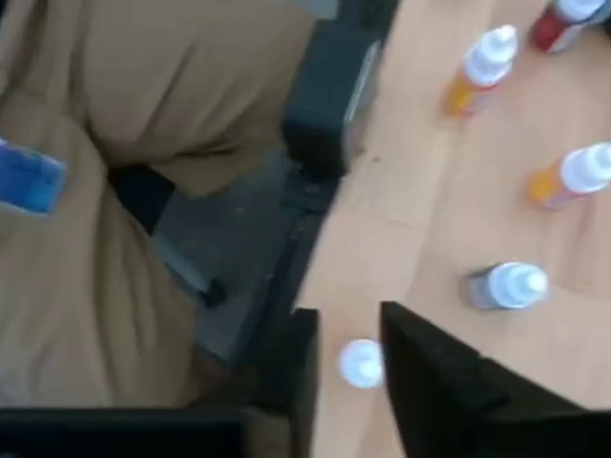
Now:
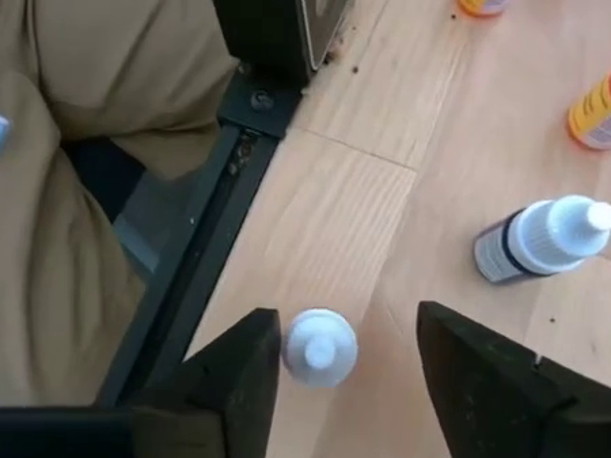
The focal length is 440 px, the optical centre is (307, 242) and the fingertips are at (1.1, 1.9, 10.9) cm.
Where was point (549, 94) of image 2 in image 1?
[516, 167]
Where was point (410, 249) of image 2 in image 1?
[423, 286]
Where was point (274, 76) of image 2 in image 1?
[319, 168]
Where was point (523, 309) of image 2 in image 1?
[500, 326]
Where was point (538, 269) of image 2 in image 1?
[505, 306]
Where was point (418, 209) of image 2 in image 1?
[427, 258]
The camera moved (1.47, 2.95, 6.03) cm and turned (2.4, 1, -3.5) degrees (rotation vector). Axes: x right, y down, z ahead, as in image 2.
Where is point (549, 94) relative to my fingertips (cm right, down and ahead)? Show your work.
In image 1: (516, 167)
Lens distortion: small
Corrected for the turn = (516, 167) rotated by (-2.4, -1, 3.5) degrees = (509, 199)
Shift in y = 199 - 94 = 105 px
Pixels from centre = 199 - 242 = -43 px
Depth = (focal length * move down - pixels from centre * move ahead) / shift = (440 * 2.95 - (-43) * 6.03) / 105 = (1298 - (-259.29)) / 105 = 1557.29 / 105 = 14.8 cm
Right of the camera = (x - centre x) * depth / focal length = (549 - 307) * 14.8 / 440 = 8.1 cm
Down from the camera = (y - centre y) * depth / focal length = (94 - 242) * 14.8 / 440 = -5.0 cm
Offset = (right, down, depth) - fingertips = (8.1, -5.0, 14.8) - (1.1, 1.9, 10.9) = (7.0, -6.9, 3.9) cm
Would the fingertips close on that exact spot? no
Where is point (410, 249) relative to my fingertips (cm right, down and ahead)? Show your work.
In image 1: (423, 286)
Lens distortion: small
Corrected for the turn = (423, 286) rotated by (-2.4, -1, 3.5) degrees = (412, 311)
Shift in y = 311 - 249 = 62 px
Pixels from centre = 311 - 242 = 69 px
Depth = (focal length * move down - pixels from centre * move ahead) / shift = (440 * 2.95 - 69 * 6.03) / 62 = (1298 - 416.07) / 62 = 881.93 / 62 = 14.2 cm
Right of the camera = (x - centre x) * depth / focal length = (410 - 307) * 14.2 / 440 = 3.3 cm
Down from the camera = (y - centre y) * depth / focal length = (249 - 242) * 14.2 / 440 = 0.2 cm
Offset = (right, down, depth) - fingertips = (3.3, 0.2, 14.2) - (1.1, 1.9, 10.9) = (2.2, -1.7, 3.3) cm
Would the fingertips close on that exact spot? no
